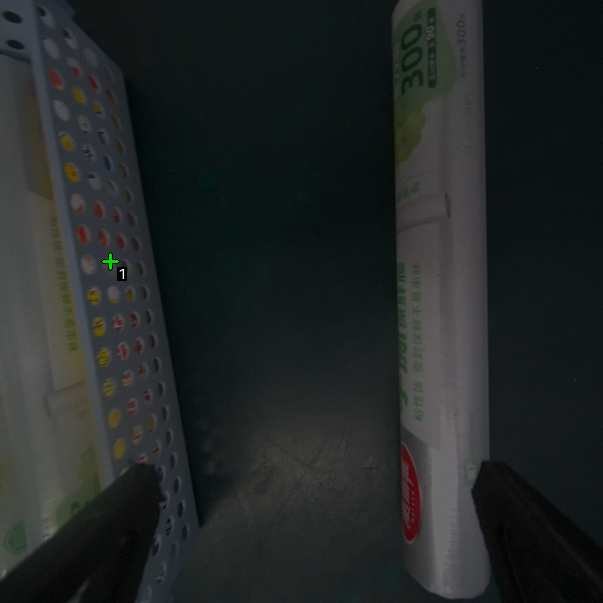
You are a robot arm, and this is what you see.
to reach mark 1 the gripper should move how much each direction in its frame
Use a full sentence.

The gripper-frame move from the fingertips to mark 1 is 11.1 centimetres left, 2.0 centimetres up and 11.4 centimetres forward.

